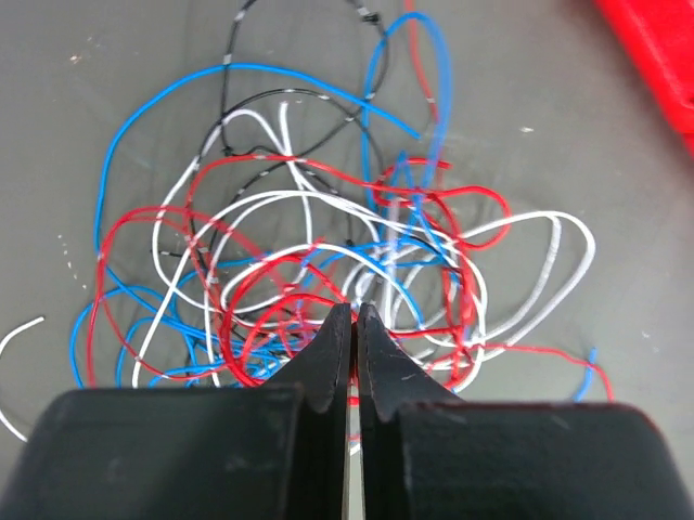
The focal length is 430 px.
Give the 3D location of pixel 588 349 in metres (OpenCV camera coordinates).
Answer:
(0.154, 0.058, 0.274)

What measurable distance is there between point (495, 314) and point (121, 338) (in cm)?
20.5

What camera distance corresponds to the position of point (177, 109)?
18.2 cm

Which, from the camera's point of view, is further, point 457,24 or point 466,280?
point 466,280

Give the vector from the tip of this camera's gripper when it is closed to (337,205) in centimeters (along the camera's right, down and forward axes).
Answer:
(-0.8, -4.6, 5.5)

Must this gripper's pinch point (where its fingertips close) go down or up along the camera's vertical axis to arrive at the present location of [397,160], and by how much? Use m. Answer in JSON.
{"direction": "up", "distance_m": 0.068}

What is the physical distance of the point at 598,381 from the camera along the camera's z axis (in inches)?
11.23

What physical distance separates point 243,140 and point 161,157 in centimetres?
3.7

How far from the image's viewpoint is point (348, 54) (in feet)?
0.613

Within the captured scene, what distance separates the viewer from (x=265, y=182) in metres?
0.200

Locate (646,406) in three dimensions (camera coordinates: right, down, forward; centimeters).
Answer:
(21.4, 10.6, 30.4)

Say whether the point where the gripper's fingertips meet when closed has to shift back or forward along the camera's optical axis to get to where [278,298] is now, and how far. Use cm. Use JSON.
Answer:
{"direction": "forward", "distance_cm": 7.1}

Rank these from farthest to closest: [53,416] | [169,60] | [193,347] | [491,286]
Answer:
[491,286] → [193,347] → [169,60] → [53,416]

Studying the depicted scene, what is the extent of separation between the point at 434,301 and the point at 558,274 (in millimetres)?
77

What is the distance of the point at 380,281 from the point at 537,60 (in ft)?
0.438

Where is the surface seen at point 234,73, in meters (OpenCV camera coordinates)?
(-0.051, -0.081, 0.181)

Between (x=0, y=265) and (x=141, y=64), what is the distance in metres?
0.113

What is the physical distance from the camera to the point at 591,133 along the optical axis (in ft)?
0.725

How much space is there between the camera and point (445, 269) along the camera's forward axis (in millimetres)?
231

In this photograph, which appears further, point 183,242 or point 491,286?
point 491,286

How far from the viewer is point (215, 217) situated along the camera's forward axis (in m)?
0.193

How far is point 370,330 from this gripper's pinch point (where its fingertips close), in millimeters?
36

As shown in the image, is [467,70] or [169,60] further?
[467,70]

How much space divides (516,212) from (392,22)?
0.116m

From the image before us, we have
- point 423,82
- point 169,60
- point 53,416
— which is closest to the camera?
point 53,416

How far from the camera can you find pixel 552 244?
240 mm

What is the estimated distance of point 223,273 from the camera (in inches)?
8.34
